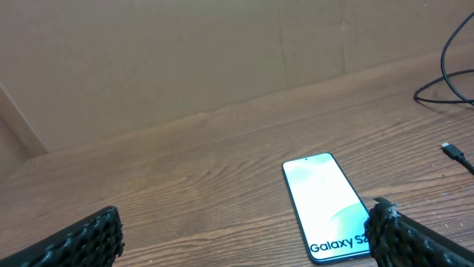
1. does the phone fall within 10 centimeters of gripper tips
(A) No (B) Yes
(A) No
